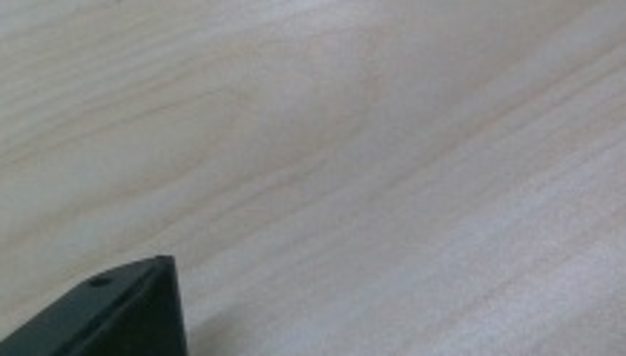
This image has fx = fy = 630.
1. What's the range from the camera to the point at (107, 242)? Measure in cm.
Maybe 11.9 cm.
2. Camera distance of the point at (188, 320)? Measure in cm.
I'd say 10.9 cm.
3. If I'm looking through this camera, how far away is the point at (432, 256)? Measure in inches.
I'd estimate 4.2 in.
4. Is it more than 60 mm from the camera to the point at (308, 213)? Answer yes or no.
Yes
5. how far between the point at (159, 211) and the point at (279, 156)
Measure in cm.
2.4 cm
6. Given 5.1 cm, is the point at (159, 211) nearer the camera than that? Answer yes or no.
No
